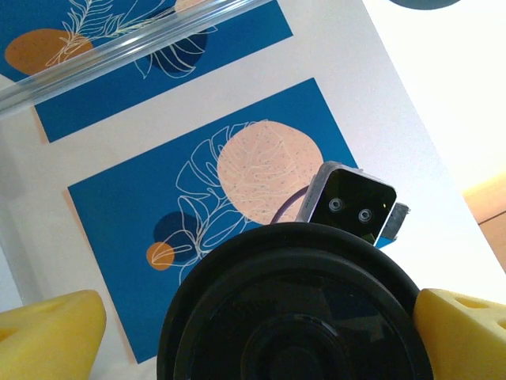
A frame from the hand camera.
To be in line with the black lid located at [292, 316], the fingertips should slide 0.9 cm to the right.
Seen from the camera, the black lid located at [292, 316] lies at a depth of 8.2 cm.
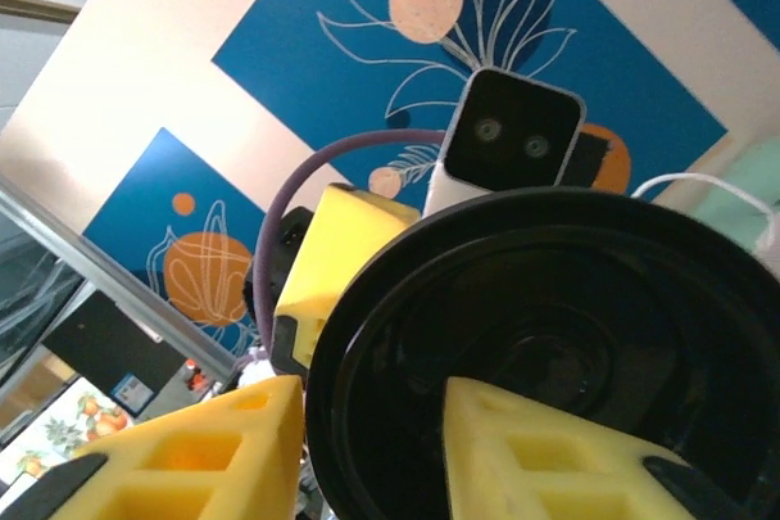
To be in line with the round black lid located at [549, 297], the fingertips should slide 3.5 cm to the right.
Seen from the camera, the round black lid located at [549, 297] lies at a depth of 9.9 cm.
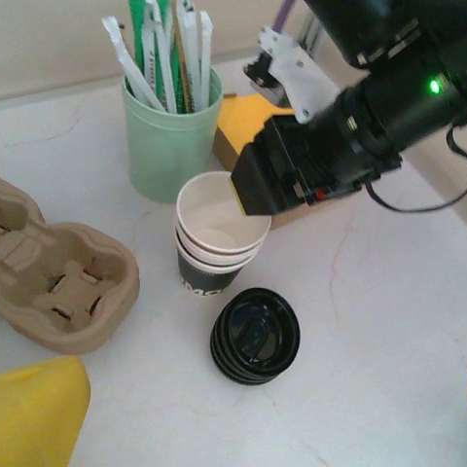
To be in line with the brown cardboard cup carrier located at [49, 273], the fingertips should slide 21.8 cm to the left.
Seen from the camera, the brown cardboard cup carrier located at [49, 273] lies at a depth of 36.5 cm.
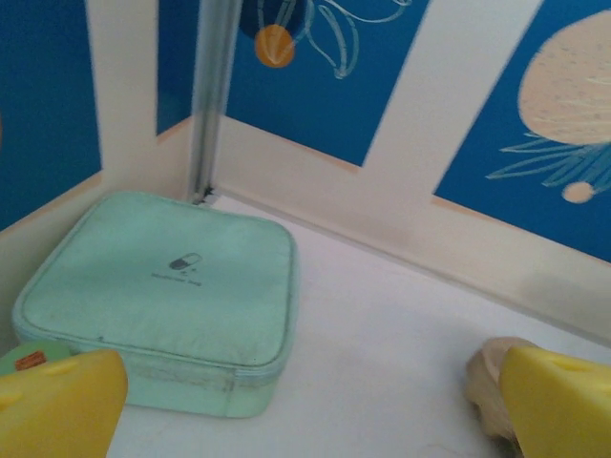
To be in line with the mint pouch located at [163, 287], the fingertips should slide 14.8 cm to the left.
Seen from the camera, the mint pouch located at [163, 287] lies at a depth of 38.0 cm.
